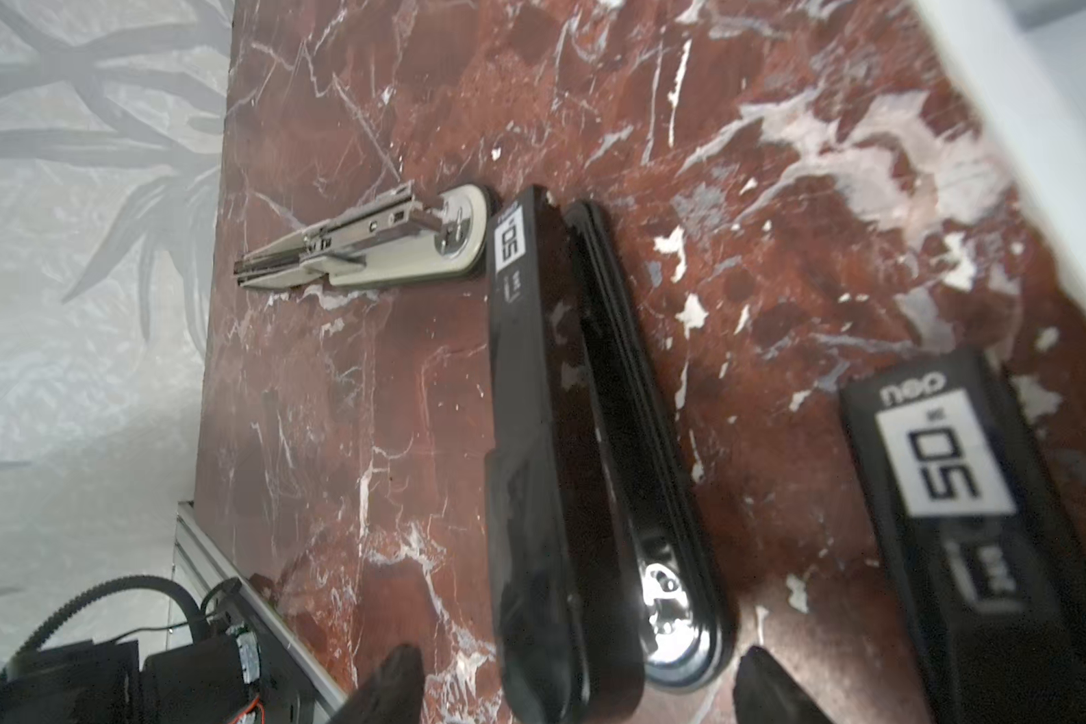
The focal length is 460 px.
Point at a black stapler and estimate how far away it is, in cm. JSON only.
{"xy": [565, 451], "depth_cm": 11.3}
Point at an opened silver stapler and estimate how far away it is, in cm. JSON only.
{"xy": [372, 236], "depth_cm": 23.1}
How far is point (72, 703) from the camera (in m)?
0.270
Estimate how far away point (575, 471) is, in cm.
11.2
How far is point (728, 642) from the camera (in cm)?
13.4
